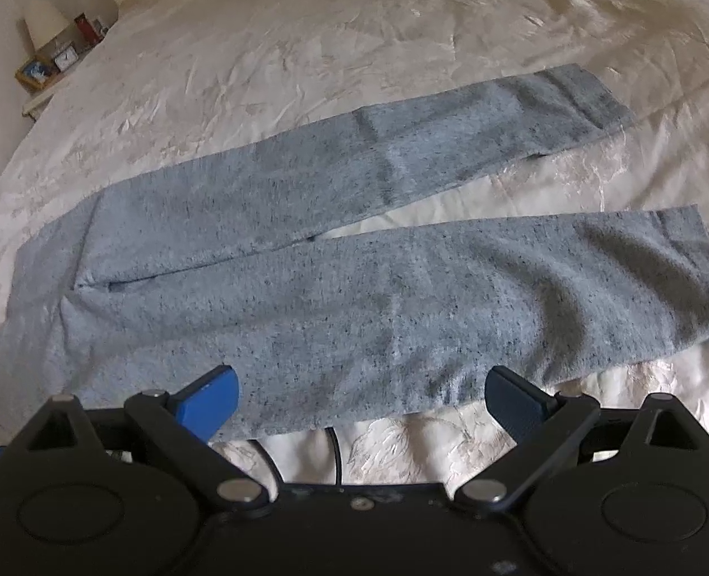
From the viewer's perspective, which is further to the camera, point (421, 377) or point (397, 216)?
point (397, 216)

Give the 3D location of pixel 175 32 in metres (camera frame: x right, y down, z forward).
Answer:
(-0.480, -0.674, 0.883)

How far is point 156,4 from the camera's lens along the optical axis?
1.110 meters

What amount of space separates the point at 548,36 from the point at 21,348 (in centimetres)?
84.0

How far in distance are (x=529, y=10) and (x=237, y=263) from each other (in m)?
0.616

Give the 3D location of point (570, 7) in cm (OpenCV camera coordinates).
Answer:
(36.9, -48.0, 52.4)

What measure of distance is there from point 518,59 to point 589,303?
369mm

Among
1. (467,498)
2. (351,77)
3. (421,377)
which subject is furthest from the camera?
(351,77)

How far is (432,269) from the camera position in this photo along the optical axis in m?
0.332

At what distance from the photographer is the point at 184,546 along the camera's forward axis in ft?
0.144

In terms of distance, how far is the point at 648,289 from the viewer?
0.900 feet

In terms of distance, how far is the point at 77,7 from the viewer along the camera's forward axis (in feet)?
4.008

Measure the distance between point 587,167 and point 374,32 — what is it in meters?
0.432

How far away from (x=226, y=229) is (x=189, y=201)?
86 millimetres

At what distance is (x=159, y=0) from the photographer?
3.679 ft

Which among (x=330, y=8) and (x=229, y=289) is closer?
(x=229, y=289)

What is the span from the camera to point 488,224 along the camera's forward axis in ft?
1.128

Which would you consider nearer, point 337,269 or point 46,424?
point 46,424

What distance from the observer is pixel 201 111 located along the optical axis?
23.08 inches

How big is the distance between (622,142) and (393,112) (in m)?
0.262

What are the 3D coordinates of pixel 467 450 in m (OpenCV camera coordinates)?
(0.074, 0.109, 0.256)

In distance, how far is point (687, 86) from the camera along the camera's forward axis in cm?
34.3

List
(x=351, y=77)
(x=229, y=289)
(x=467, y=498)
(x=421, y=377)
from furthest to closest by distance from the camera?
(x=351, y=77) > (x=229, y=289) > (x=421, y=377) > (x=467, y=498)
